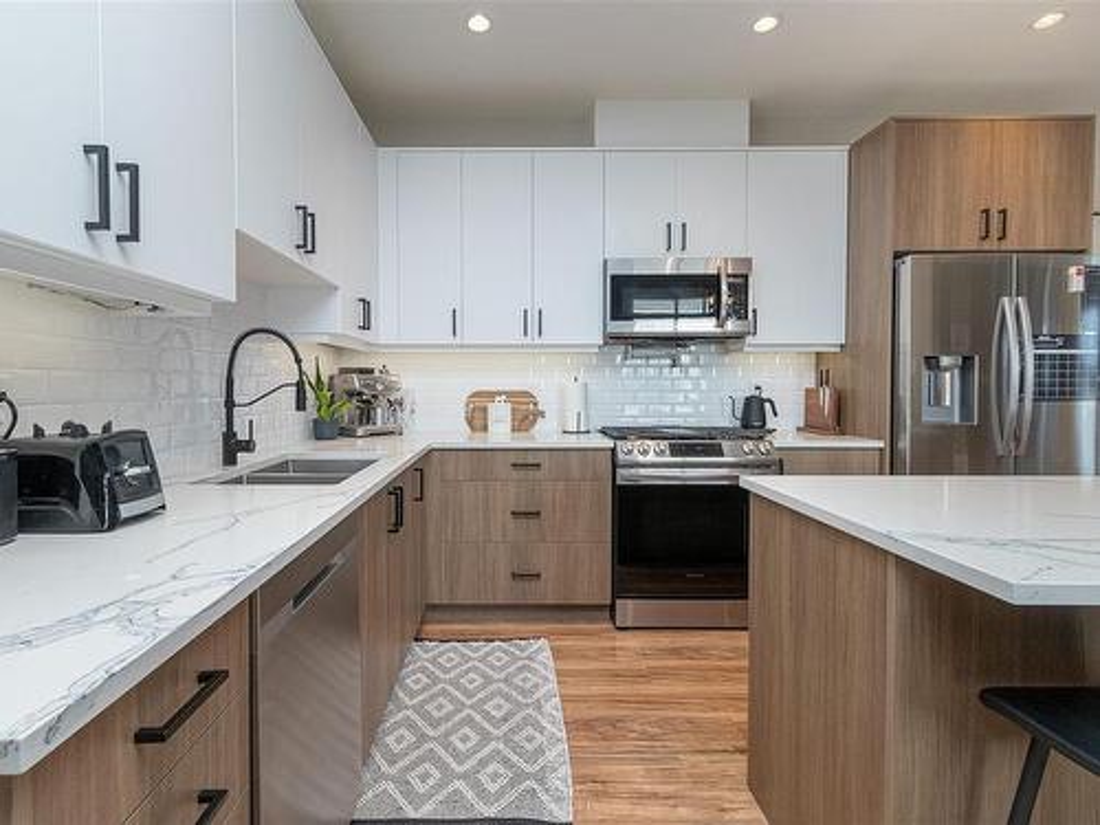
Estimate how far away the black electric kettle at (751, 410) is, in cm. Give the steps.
Edge pixels: (733, 419), (775, 401)
Real size: about 23.5 cm
Apparent size = sqrt((775 - 733)^2 + (419 - 401)^2) = 46 px
Focal length: about 670 px
Distance = focal length * real size / apparent size = 670 * 23.5 / 46 = 342.3 cm
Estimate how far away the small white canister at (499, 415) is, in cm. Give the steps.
Edge pixels: (499, 394), (500, 436)
Real size: about 21.4 cm
Apparent size = sqrt((500 - 499)^2 + (436 - 394)^2) = 42 px
Distance = focal length * real size / apparent size = 670 * 21.4 / 42 = 341.4 cm
